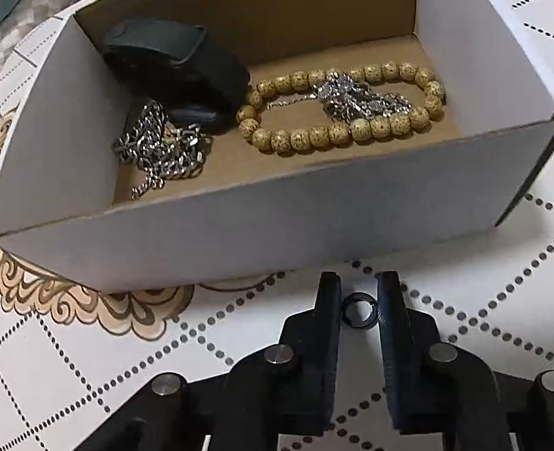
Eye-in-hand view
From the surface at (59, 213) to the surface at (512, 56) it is 171 millimeters.
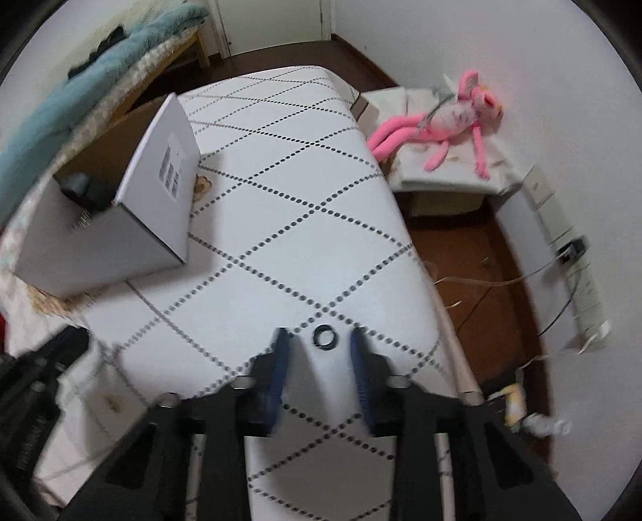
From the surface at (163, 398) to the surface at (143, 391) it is 88 millimeters.
